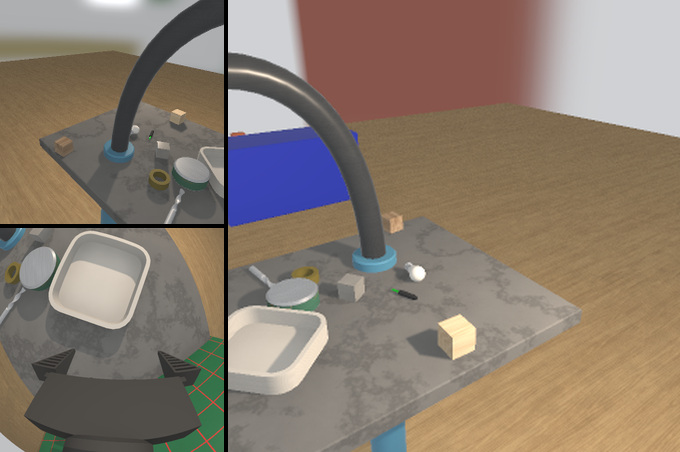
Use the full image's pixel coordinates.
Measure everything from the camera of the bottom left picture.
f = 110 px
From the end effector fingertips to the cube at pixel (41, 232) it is 269 mm.
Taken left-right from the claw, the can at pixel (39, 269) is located 135 mm left.
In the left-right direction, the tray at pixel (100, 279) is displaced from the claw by 33 mm left.
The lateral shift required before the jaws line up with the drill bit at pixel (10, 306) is 237 mm left.
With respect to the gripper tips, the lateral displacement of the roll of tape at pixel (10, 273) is 247 mm left.
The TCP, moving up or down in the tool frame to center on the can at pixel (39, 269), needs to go 118 mm up.
